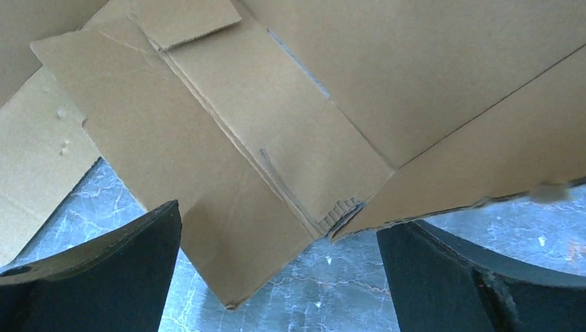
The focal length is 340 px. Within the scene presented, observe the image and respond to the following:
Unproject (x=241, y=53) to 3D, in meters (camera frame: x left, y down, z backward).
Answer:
(0.032, -0.068, -0.206)

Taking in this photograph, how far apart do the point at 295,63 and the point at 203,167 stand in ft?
0.279

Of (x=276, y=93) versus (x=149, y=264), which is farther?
(x=276, y=93)

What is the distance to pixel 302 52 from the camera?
0.663 feet

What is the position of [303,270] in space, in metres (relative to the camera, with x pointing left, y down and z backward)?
(-0.006, 0.057, -0.184)

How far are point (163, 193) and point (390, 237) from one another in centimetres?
11.6

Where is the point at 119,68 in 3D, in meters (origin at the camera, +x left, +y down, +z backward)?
(0.099, -0.056, -0.190)

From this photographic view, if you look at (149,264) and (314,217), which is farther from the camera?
(314,217)

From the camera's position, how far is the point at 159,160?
181 millimetres

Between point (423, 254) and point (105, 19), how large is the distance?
215mm

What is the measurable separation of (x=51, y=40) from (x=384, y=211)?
7.80 inches

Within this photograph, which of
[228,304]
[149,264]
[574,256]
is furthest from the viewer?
[574,256]

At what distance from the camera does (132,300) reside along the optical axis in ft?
0.322

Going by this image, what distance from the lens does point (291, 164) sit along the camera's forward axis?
0.633ft

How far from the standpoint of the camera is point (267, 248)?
18.2cm

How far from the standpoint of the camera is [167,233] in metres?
0.128

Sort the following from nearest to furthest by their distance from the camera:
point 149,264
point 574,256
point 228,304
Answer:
point 149,264 < point 228,304 < point 574,256

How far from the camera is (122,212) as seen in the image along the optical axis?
186mm

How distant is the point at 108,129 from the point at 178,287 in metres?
0.093

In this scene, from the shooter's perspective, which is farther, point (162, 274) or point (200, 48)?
point (200, 48)

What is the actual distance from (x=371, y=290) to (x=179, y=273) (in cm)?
10.4

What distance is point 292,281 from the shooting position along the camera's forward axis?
7.18 inches

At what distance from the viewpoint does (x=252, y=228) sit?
183mm
